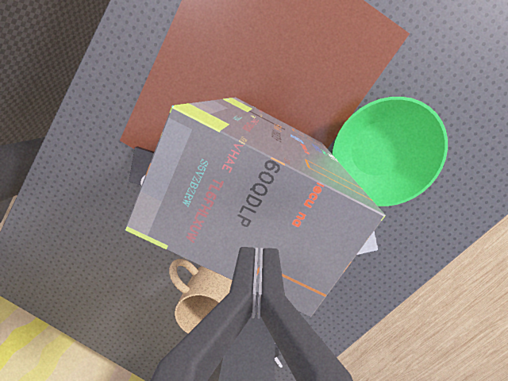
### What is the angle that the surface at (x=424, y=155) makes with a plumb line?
40 deg

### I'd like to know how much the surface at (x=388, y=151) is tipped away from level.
0 deg

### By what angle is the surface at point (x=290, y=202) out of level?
0 deg

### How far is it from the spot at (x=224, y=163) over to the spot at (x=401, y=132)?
29 cm

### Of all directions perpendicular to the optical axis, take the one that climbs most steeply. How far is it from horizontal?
19 deg

